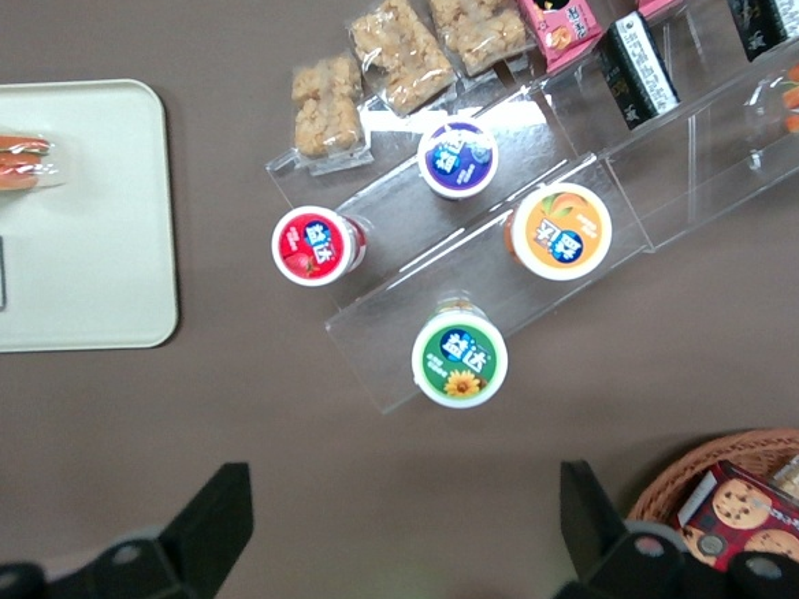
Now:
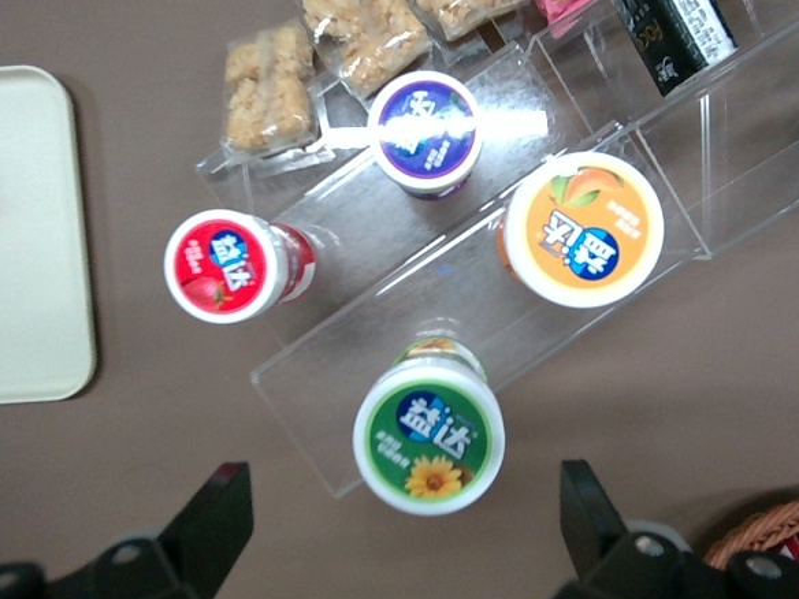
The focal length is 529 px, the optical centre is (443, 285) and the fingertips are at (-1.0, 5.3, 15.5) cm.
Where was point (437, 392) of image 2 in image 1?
[466, 330]
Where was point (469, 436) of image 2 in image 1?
[485, 358]
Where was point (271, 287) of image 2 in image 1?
[346, 262]
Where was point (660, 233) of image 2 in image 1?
[609, 235]
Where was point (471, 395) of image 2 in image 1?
[488, 333]
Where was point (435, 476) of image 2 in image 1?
[463, 383]
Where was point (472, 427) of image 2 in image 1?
[487, 352]
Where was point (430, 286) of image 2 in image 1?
[455, 265]
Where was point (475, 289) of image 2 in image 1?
[487, 268]
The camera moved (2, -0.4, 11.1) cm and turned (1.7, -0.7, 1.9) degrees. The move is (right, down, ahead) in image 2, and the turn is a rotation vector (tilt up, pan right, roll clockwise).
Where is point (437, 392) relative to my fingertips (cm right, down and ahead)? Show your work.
Same point in image 1: (466, 330)
Lens distortion: small
Without the rotation = (466, 330) rotated by (-1.7, 0.7, -1.9) degrees = (474, 345)
Parallax in y = 345 - 392 = -47 px
Pixels from centre = 345 - 285 = 60 px
Depth = (focal length * move down - pixels from centre * move ahead) / parallax = (529 * (-0.4) - 60 * 11.1) / (-47) = (-211.6 - 666) / (-47) = -877.6 / (-47) = 18.7 cm
Right of the camera = (x - centre x) * depth / focal length = (437 - 443) * 18.7 / 529 = -0.2 cm
Down from the camera = (y - centre y) * depth / focal length = (392 - 285) * 18.7 / 529 = 3.8 cm
From the fingertips = (right, down, depth) - fingertips = (-0.2, 3.8, 18.7) - (-1.0, 5.3, 15.5) = (0.8, -1.5, 3.2) cm
Would the fingertips close on that exact spot? no
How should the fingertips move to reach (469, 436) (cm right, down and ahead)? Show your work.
Same point in image 1: (485, 358)
Lens distortion: small
Without the rotation = (485, 358) rotated by (-1.7, 0.7, -1.9) degrees = (494, 373)
Parallax in y = 373 - 436 = -63 px
Pixels from centre = 373 - 285 = 88 px
Depth = (focal length * move down - pixels from centre * move ahead) / parallax = (529 * (-0.4) - 88 * 11.1) / (-63) = (-211.6 - 976.8) / (-63) = -1188.4 / (-63) = 18.9 cm
Right of the camera = (x - centre x) * depth / focal length = (469 - 443) * 18.9 / 529 = 0.9 cm
Down from the camera = (y - centre y) * depth / focal length = (436 - 285) * 18.9 / 529 = 5.4 cm
From the fingertips = (right, down, depth) - fingertips = (0.9, 5.4, 18.9) - (-1.0, 5.3, 15.5) = (1.9, 0.1, 3.4) cm
Would the fingertips close on that exact spot? no
